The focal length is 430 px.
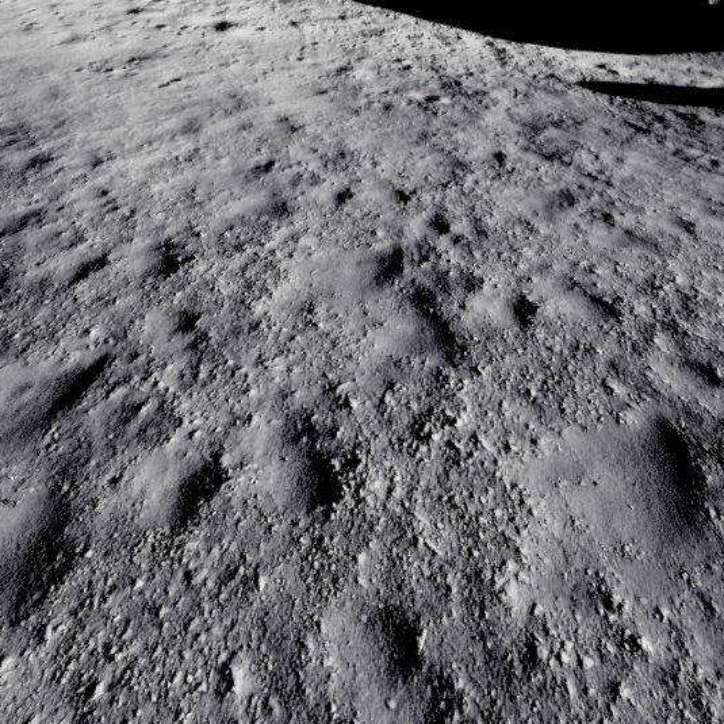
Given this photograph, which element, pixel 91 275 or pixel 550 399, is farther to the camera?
pixel 91 275

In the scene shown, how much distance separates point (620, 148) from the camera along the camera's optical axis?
10.1 metres

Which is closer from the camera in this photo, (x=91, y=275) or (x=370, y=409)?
(x=370, y=409)

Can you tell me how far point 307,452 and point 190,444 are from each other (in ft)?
3.62

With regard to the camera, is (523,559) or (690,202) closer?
(523,559)

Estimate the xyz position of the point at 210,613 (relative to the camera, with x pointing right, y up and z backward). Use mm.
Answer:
(-1038, -1740, -3036)

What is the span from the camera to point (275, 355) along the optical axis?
4864 millimetres

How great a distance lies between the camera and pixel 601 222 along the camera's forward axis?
7.11 metres

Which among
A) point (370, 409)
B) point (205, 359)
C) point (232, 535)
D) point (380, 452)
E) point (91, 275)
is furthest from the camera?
point (91, 275)

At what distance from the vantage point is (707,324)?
4.99 metres

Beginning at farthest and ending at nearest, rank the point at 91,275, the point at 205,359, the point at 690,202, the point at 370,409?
1. the point at 690,202
2. the point at 91,275
3. the point at 205,359
4. the point at 370,409

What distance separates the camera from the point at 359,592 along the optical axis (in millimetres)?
3052

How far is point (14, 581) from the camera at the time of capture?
10.8ft

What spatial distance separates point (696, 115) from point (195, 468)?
1684 centimetres

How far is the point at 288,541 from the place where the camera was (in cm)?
335

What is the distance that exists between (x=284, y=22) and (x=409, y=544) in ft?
68.5

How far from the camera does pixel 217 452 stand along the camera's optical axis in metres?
3.98

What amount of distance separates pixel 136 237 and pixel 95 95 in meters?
7.11

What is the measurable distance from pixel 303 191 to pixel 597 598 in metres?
7.41

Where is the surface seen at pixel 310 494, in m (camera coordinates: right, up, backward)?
(-0.42, -1.10, -3.62)

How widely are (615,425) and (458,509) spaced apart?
1.82 m

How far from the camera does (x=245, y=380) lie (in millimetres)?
4597

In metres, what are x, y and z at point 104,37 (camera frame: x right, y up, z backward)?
(-8.06, 10.23, -14.20)
